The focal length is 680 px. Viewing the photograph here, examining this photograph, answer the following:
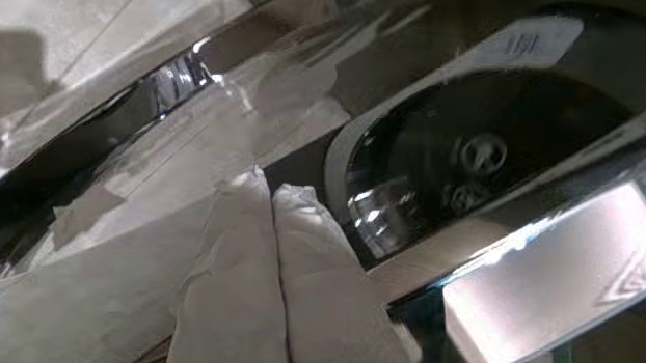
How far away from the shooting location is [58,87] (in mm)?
874

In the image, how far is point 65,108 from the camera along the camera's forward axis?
87.0 cm

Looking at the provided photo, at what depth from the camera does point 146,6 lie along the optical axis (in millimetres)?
929

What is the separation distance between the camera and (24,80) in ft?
2.787

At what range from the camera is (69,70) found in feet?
2.883

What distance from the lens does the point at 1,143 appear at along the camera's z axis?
2.755 feet
